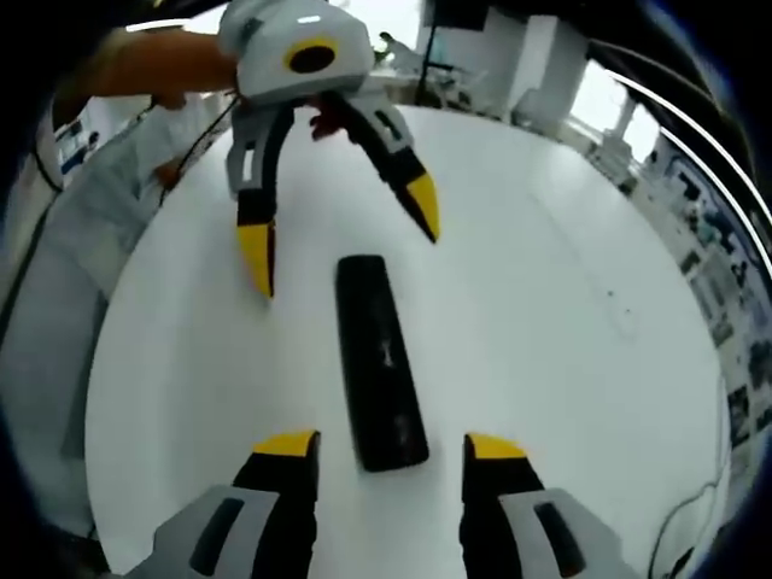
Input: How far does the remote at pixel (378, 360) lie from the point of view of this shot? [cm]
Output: Somewhere near 15.5 centimetres.
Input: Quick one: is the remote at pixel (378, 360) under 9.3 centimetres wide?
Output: Yes.
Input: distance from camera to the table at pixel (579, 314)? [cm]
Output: The depth is 20.7 centimetres.
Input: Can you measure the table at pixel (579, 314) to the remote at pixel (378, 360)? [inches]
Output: Somewhere around 8.3 inches.
